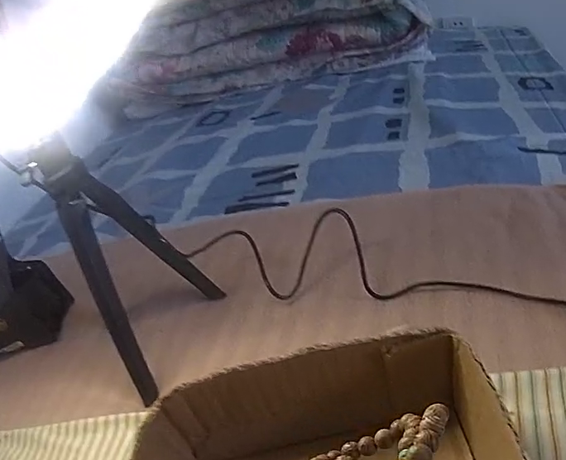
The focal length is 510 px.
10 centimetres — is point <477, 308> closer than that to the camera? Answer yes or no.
no
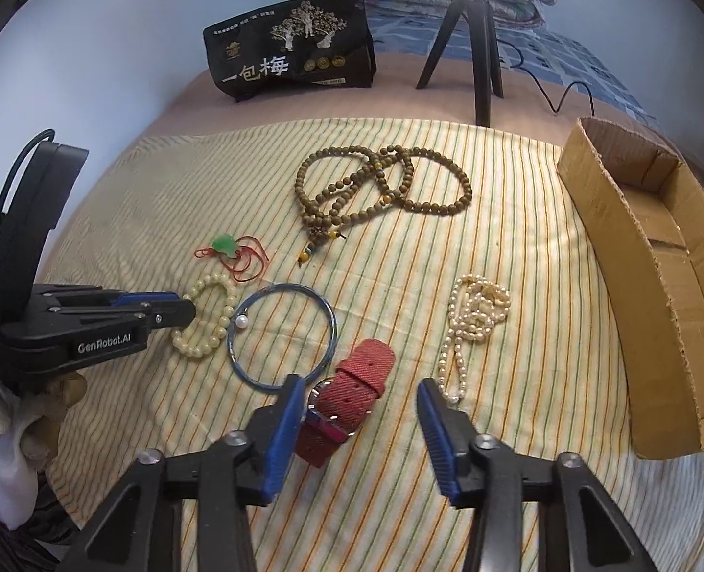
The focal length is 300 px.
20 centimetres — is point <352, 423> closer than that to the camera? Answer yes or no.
yes
